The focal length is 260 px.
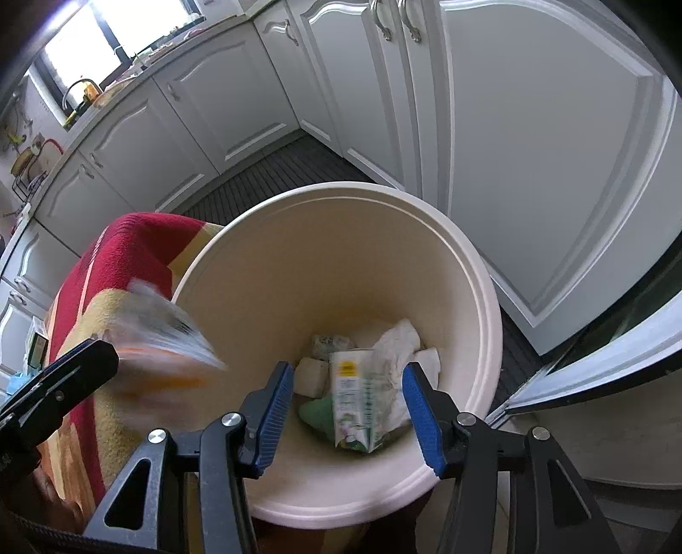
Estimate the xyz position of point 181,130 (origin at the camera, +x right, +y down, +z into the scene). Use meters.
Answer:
(-0.700, -0.749, 0.798)

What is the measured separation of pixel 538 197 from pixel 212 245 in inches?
15.47

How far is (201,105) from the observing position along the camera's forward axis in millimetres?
759

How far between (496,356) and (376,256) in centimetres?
16.2

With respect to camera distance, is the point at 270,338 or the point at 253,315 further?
the point at 270,338

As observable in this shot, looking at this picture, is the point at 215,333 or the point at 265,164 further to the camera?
the point at 265,164

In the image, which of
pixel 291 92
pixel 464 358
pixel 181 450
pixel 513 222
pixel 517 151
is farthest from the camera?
pixel 291 92

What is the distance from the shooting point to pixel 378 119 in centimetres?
49.2

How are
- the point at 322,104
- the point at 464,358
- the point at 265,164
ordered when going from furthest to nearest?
the point at 265,164
the point at 322,104
the point at 464,358

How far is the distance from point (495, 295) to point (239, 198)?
43.95 inches

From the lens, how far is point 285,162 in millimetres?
1035

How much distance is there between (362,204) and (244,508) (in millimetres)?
214

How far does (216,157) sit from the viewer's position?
39.47 inches

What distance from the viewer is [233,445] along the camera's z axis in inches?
2.61

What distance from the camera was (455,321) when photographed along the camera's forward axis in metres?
0.20

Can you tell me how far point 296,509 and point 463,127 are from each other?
474 millimetres

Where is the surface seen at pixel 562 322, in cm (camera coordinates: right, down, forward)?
(37.1, 3.4, 33.1)

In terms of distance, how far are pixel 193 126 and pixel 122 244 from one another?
3.435 ft

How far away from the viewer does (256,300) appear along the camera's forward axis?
28.4 cm

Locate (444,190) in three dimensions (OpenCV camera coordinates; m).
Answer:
(0.203, -0.225, 0.464)

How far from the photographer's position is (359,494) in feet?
0.42

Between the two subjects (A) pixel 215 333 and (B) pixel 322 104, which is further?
(B) pixel 322 104

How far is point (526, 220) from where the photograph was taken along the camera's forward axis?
1.004 feet
